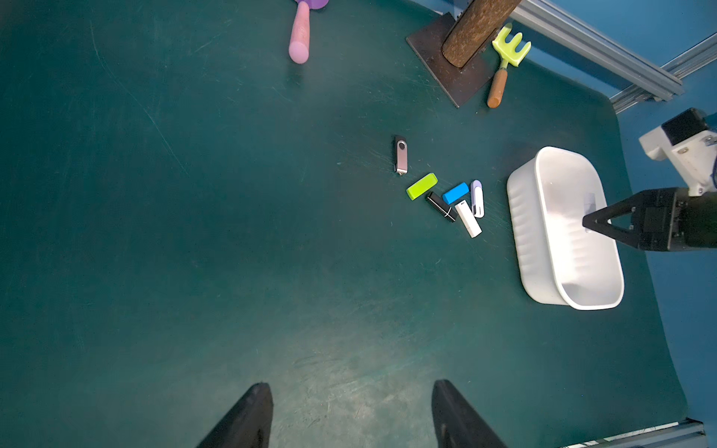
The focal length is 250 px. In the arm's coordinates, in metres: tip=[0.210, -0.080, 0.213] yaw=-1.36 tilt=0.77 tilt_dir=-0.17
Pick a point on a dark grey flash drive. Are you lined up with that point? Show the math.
Dark grey flash drive: pixel (402, 148)
Where the gripper would land, going straight down: (294, 322)
Error right in the image ≈ 0.142 m
Error up in the image ≈ 0.225 m
Image right, in the arm's axes = (cos(yaw), sin(yaw)) = (cos(-1.36), sin(-1.36)) = (0.209, -0.978)
Image up, in the arm's axes = (-sin(yaw), cos(yaw)) = (0.978, 0.209)
Move = error right × image right + error up × image up = 0.142 × (0.209, -0.978) + 0.225 × (0.978, 0.209) = (0.250, -0.092) m
New position = tip + move = (0.210, -0.080) + (0.250, -0.092) = (0.460, -0.172) m
Distance to move = √(0.250² + (-0.092)²) = 0.266 m
Lined up (within 0.02 m)? 0.266 ≥ 0.02, so no
